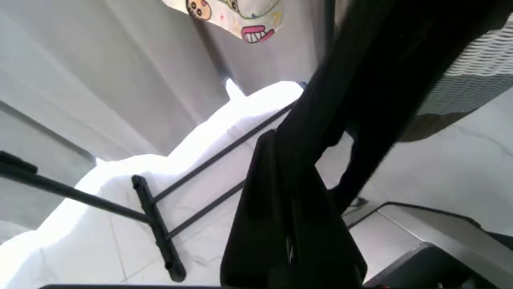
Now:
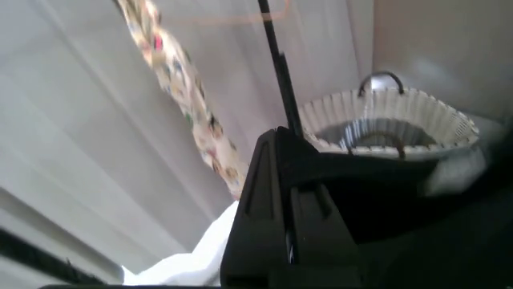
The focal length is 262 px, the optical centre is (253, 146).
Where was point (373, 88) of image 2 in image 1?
out of view
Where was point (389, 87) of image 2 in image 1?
out of view
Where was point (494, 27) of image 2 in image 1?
out of view
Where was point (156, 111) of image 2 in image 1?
out of view
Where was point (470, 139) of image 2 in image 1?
out of view
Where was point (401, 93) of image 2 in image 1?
out of view
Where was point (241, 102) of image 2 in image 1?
out of view
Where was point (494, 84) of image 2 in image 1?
out of view
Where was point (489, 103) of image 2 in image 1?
out of view
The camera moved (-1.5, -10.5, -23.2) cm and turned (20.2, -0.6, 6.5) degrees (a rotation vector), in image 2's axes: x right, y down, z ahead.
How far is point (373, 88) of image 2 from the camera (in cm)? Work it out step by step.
In image 1: out of view, so can't triangulate
Depth ~ 89.9 cm
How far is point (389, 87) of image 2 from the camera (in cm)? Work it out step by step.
In image 1: out of view, so can't triangulate
Depth ~ 88.2 cm
